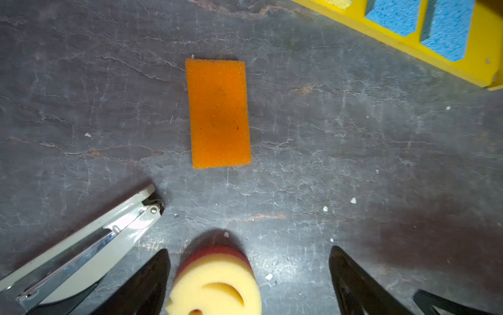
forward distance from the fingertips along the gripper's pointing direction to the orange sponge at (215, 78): 16cm.
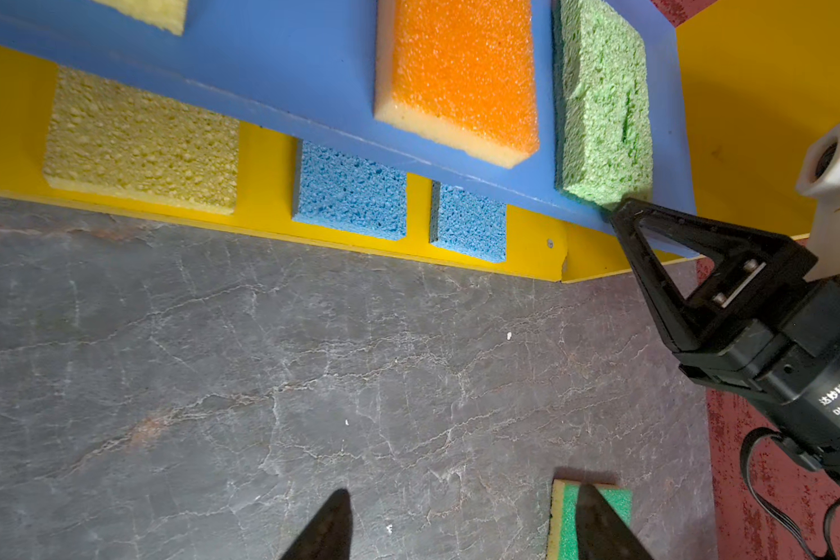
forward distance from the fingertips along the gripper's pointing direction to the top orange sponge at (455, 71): 10cm.
